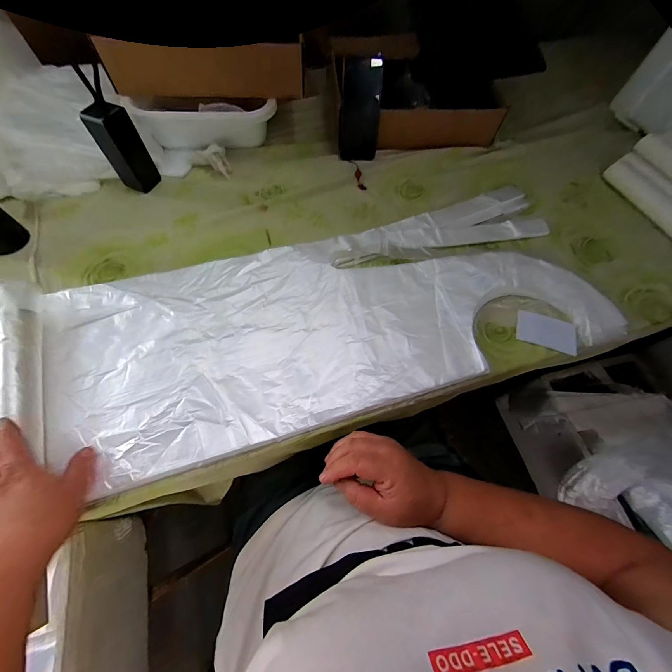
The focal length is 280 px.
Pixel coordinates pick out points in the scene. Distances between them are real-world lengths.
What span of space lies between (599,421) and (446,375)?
0.694 meters

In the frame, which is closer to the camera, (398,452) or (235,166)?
(398,452)

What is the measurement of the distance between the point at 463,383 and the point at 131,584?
57.6 cm

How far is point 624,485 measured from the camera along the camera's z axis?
2.314ft

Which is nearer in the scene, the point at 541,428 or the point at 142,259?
the point at 142,259

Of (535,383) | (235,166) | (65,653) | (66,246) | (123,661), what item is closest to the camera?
(65,653)

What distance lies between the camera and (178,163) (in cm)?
59.4

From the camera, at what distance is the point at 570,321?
1.464ft

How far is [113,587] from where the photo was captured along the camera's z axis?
1.274ft

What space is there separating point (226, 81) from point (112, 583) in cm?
86.6

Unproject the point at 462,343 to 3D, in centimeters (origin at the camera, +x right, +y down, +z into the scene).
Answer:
(18.7, 1.1, 42.0)

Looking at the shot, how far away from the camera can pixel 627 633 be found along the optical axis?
6.71 inches

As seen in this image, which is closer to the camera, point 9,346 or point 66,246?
point 9,346

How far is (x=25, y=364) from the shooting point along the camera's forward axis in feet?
1.185

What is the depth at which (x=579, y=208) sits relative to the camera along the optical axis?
1.861 feet

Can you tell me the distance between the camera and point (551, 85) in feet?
2.138

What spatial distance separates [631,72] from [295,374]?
3.323 feet

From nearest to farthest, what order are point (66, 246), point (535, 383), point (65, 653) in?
point (65, 653) → point (66, 246) → point (535, 383)

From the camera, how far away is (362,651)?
17.1 cm

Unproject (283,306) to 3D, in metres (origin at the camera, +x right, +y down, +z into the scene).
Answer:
(-0.084, -0.047, 0.448)

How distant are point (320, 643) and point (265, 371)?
0.912 feet

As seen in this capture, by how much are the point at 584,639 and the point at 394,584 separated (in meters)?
0.113

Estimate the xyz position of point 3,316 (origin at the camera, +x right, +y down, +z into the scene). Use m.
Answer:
(-0.433, -0.026, 0.369)
